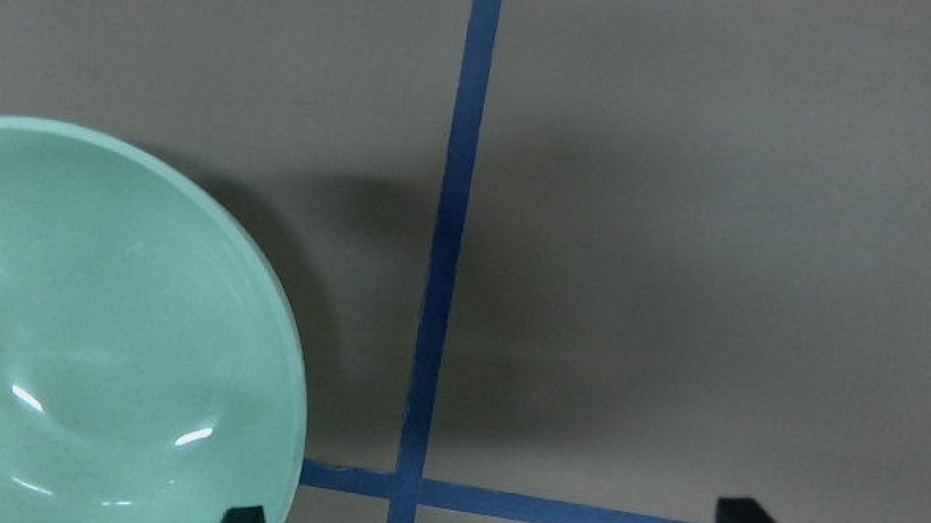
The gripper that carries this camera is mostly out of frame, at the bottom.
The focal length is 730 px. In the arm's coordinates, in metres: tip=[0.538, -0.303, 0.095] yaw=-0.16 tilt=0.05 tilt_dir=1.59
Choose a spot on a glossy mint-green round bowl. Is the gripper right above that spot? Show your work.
Glossy mint-green round bowl: pixel (114, 391)
Going straight down, the gripper lands at: (470, 403)
Gap right in the picture ~ -0.121 m
Gap up in the picture ~ 0.009 m
Picture right, in the arm's axes = (cos(yaw), sin(yaw)) = (cos(-0.16), sin(-0.16)) = (0.987, -0.159)
Picture up, in the arm's axes = (-sin(yaw), cos(yaw)) = (0.159, 0.987)
Move = gap right * picture right + gap up * picture up = -0.121 * (0.987, -0.159) + 0.009 * (0.159, 0.987) = (-0.118, 0.028) m
Goal = tip + move = (0.538, -0.303) + (-0.118, 0.028) = (0.420, -0.275) m
Length of the move = sqrt((-0.118)**2 + 0.028**2) = 0.121 m
Lined up (within 0.02 m)? 0.121 >= 0.02, so no
